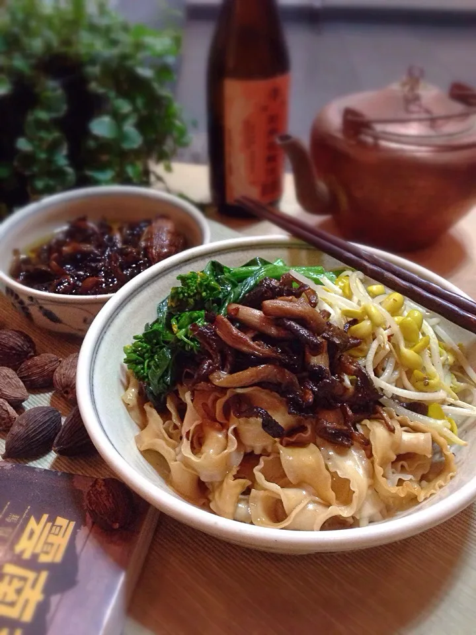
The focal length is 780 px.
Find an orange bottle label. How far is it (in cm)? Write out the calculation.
Location: (254, 136)
Edges: (253, 197), (258, 79)
Size in the image = sqrt((258 - 253)**2 + (197 - 79)**2) = 118 px
Real size ~ 8.8 cm
Distance = focal length * real size / size in the image = 780 * 8.8 / 118 = 58.2 cm
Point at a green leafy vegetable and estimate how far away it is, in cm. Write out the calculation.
Location: (192, 309)
Edges: (132, 371), (281, 260)
Size in the image = sqrt((281 - 132)**2 + (371 - 260)**2) = 186 px
Real size ~ 9.3 cm
Distance = focal length * real size / size in the image = 780 * 9.3 / 186 = 39.0 cm
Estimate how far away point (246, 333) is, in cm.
36.4
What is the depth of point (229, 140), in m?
0.585
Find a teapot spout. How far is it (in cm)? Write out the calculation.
Location: (305, 176)
Edges: (286, 134), (322, 213)
Size in the image = sqrt((322 - 286)**2 + (213 - 134)**2) = 87 px
Real size ~ 6.1 cm
Distance = focal length * real size / size in the image = 780 * 6.1 / 87 = 54.7 cm
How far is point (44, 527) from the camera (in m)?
0.346
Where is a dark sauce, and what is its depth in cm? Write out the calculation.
Location: (96, 256)
Edges: (10, 274), (184, 236)
Size in the image = sqrt((184 - 10)**2 + (274 - 236)**2) = 178 px
Real size ~ 11.1 cm
Distance = focal length * real size / size in the image = 780 * 11.1 / 178 = 48.6 cm
